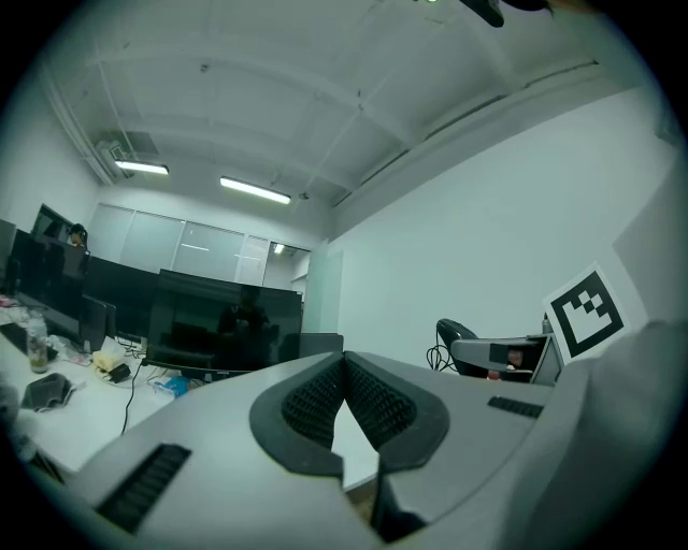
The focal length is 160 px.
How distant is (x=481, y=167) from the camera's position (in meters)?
1.165

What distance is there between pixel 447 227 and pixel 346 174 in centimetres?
283.1

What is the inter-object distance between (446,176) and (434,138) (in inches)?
44.67

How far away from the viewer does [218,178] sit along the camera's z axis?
292.6 centimetres

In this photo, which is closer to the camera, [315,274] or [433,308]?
[433,308]

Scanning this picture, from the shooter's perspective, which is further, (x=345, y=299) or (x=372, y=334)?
(x=345, y=299)

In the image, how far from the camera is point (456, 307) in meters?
1.282

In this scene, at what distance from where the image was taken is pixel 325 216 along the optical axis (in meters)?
4.391

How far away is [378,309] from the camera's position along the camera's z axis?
2.071m

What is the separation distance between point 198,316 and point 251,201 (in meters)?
3.758

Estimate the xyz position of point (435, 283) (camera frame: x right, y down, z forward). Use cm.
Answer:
(91.1, 9.0, 149.4)

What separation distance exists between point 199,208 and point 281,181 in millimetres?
2026

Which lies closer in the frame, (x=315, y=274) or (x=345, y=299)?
(x=345, y=299)

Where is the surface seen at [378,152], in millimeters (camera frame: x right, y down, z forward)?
(672, -2390, 2698)

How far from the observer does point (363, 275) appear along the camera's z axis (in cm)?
245.5

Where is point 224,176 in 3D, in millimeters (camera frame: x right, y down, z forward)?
(-2126, -1726, 2225)

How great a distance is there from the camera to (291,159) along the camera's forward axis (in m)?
2.734

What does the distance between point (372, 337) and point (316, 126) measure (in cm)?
352.4

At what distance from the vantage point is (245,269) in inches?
124.05

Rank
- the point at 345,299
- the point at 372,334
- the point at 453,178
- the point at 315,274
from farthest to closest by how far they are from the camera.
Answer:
the point at 315,274
the point at 345,299
the point at 372,334
the point at 453,178

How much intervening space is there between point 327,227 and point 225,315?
4056 mm

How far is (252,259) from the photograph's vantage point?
3.253 m

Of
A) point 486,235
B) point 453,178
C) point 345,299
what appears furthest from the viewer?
point 345,299
